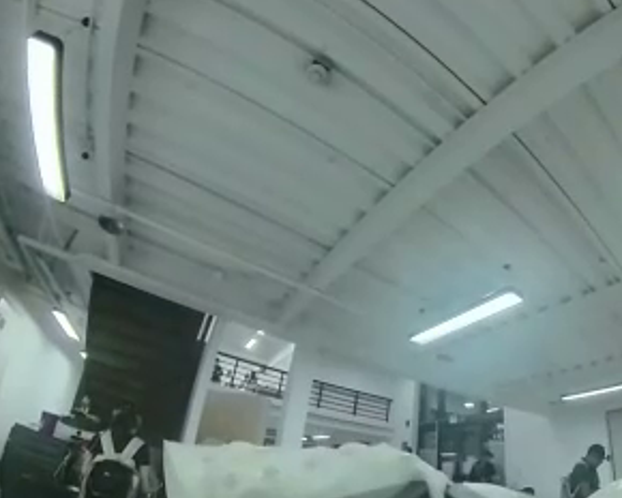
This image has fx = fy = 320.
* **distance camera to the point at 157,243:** 3.12 m
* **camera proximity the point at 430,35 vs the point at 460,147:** the point at 430,35
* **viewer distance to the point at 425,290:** 2.73 m
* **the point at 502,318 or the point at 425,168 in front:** the point at 425,168
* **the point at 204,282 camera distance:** 3.36 m
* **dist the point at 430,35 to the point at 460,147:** 0.54 m
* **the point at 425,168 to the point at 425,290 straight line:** 1.36 m
